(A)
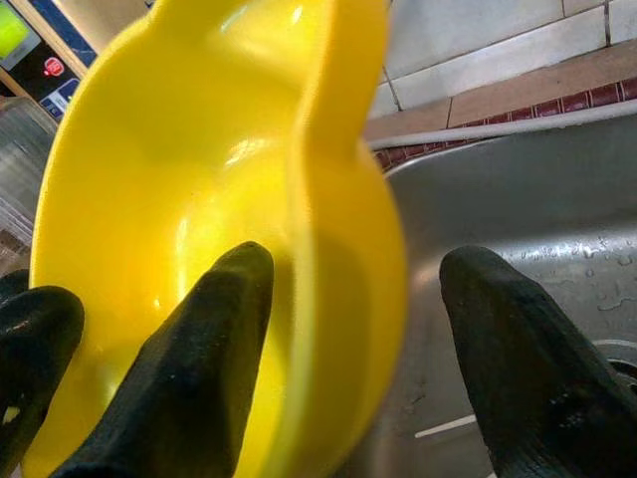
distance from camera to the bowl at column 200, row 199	14.8cm
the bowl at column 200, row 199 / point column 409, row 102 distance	33.7cm
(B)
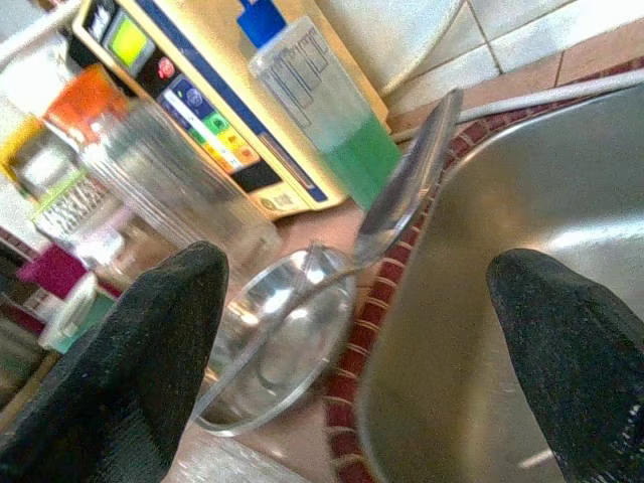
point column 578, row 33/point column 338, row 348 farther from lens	point column 578, row 33
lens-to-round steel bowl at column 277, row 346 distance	32.9cm
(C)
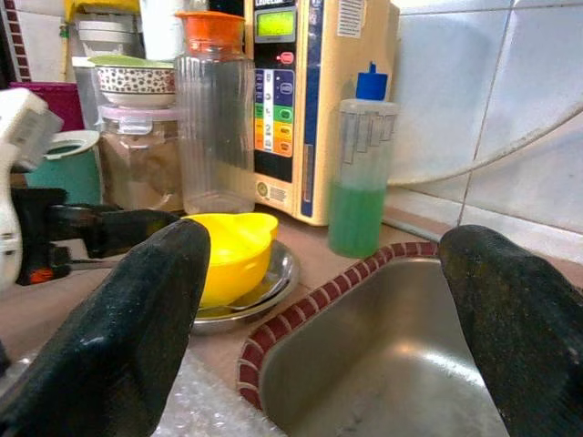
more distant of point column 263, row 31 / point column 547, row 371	point column 263, row 31
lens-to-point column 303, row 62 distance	39.4cm
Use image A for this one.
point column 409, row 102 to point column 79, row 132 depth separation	29.4cm
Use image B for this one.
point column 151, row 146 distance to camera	38.0cm
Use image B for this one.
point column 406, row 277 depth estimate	31.6cm
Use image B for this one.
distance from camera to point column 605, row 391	6.3cm
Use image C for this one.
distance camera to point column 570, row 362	5.6cm
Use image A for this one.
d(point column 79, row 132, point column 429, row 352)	35.3cm
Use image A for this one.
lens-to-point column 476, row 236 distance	41.0cm
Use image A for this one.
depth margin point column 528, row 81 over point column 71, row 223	22.4cm
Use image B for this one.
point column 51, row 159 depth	68.6cm
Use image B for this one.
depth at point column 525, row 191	37.1cm
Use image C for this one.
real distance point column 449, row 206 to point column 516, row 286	47.2cm
